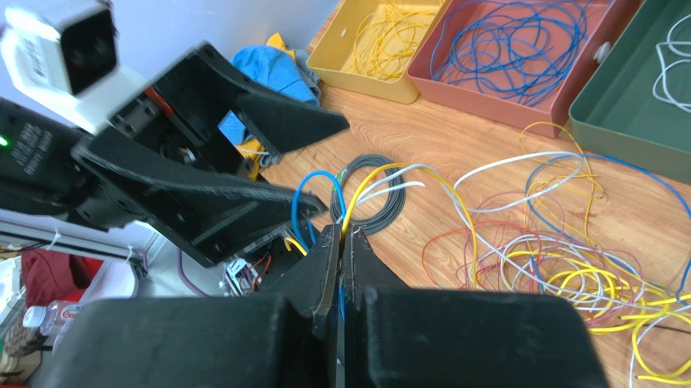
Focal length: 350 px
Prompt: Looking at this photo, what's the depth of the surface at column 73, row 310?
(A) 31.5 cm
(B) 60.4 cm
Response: (B)

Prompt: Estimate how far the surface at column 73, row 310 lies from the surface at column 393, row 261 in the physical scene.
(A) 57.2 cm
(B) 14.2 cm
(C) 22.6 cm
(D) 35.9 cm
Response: (A)

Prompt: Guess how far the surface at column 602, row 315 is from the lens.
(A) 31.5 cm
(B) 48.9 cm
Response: (A)

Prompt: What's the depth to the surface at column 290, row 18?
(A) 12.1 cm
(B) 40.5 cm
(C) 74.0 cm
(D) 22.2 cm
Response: (C)

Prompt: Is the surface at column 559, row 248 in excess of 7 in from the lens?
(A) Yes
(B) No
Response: (A)

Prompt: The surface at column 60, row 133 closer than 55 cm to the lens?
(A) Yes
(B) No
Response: (A)

